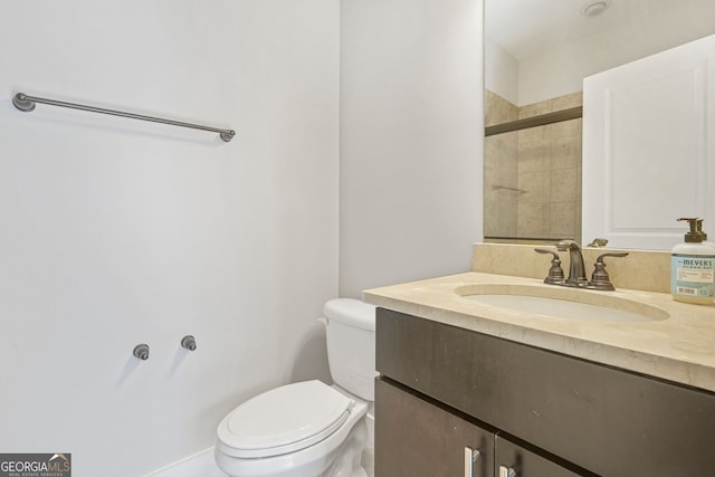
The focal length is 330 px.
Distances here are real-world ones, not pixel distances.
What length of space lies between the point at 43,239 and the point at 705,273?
1.77 m

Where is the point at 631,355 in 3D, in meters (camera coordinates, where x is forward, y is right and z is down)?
(0.44, 0.36, 0.16)

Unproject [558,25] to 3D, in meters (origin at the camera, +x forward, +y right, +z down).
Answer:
(1.05, 0.63, -0.67)

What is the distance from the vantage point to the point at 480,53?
1219mm

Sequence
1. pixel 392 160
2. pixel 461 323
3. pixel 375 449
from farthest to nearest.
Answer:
pixel 392 160, pixel 375 449, pixel 461 323

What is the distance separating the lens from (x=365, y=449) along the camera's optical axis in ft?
4.83

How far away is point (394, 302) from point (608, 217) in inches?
26.6

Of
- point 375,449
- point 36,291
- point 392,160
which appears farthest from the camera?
point 392,160

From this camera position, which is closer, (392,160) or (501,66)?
(501,66)

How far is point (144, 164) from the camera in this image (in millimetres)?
1234

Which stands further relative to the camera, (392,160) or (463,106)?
(392,160)

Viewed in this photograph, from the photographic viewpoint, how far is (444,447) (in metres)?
0.64

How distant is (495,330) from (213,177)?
1.24 metres

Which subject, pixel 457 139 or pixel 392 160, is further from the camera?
pixel 392 160

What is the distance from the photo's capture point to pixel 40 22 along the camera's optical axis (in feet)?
3.44

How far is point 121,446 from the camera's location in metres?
1.20

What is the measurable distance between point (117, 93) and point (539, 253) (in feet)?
4.98

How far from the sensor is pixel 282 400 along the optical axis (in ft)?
3.98

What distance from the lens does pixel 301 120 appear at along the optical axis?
1641mm

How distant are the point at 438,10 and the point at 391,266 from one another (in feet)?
3.52

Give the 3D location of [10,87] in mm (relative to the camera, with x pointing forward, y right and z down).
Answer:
(1020, -1065, -463)

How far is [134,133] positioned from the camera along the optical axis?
1.21m

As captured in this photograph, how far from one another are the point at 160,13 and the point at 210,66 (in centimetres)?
23
